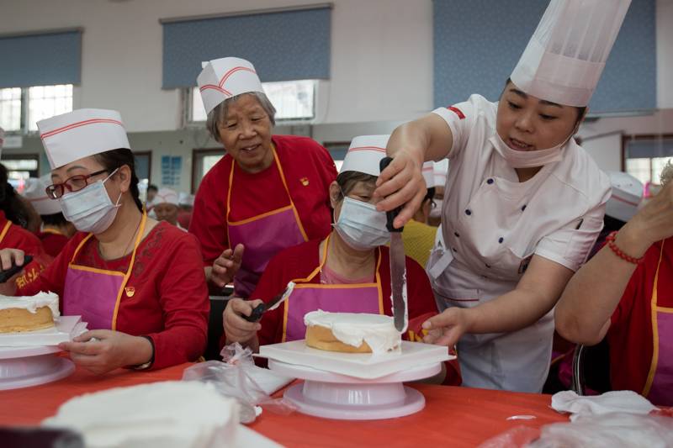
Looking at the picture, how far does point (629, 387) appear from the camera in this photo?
5.30 ft

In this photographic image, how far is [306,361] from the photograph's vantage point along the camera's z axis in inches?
46.9

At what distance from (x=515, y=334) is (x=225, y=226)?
1.27 meters

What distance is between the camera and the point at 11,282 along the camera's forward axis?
6.67 feet

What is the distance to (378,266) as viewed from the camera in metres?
1.98

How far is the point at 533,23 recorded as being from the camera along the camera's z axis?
4926 millimetres

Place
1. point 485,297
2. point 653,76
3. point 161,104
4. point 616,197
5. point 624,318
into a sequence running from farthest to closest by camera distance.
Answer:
point 161,104 → point 653,76 → point 616,197 → point 485,297 → point 624,318

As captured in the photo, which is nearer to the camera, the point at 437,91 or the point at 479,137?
the point at 479,137

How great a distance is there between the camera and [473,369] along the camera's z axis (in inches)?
83.8

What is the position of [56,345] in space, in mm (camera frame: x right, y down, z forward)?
(-681, 297, 1377)

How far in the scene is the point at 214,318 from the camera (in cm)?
235

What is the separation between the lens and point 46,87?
20.6ft

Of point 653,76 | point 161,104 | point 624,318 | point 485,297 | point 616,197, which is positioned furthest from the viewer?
point 161,104

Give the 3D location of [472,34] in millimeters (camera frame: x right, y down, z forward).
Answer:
(1217, -1695, 5066)

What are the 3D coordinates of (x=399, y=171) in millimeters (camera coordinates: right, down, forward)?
(142, -120, 1281)

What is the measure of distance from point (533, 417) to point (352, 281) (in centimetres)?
89

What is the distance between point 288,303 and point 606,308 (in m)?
0.95

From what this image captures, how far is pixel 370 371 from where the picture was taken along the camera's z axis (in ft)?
3.61

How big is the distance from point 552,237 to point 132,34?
568 cm

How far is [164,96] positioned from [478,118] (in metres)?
4.84

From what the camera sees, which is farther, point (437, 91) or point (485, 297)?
point (437, 91)

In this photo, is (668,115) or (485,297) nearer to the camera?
(485,297)

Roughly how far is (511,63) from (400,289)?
4143 mm
